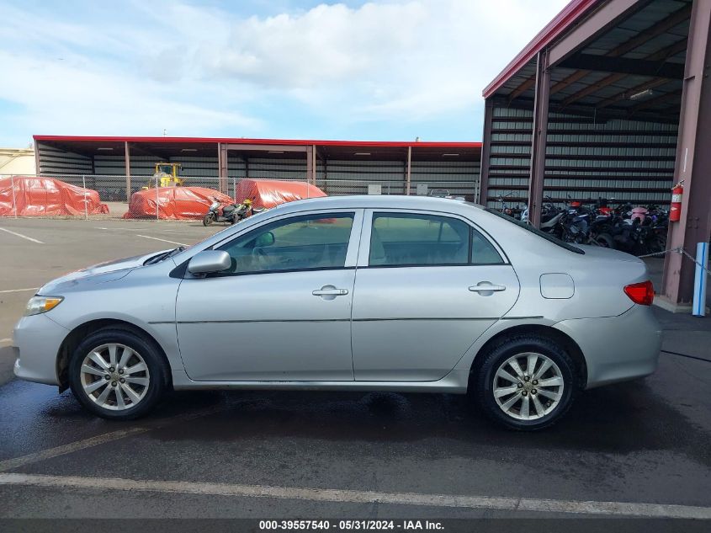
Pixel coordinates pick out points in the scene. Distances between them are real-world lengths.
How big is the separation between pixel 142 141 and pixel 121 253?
84.5 feet

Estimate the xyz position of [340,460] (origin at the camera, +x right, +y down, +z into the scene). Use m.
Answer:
(-0.09, 1.19, 3.30)

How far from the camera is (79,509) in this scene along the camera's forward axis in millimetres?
2756

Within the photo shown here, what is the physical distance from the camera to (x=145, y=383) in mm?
3730

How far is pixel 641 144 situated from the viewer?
2197 cm

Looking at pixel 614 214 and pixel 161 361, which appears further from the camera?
pixel 614 214

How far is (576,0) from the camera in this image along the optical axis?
972 cm

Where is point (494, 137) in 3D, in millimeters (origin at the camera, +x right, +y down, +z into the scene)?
(5293, -4908, 20422)

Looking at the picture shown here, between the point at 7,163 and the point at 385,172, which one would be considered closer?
the point at 385,172

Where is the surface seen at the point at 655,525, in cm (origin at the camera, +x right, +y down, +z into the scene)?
(148, 128, 265)

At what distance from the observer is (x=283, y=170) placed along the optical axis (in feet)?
136

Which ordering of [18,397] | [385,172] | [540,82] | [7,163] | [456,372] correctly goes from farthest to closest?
[7,163]
[385,172]
[540,82]
[18,397]
[456,372]

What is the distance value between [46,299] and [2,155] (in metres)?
63.1

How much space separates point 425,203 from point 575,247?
1248 millimetres

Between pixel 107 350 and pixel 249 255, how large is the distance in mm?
1181

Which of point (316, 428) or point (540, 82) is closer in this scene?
point (316, 428)

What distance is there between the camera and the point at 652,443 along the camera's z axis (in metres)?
3.54

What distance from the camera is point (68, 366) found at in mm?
3807

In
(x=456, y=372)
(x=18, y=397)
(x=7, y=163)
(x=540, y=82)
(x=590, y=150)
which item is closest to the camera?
(x=456, y=372)

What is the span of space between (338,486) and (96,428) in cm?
186

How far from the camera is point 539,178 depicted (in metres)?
13.0

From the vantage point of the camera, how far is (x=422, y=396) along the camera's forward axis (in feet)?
14.5

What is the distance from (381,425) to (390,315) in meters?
0.86
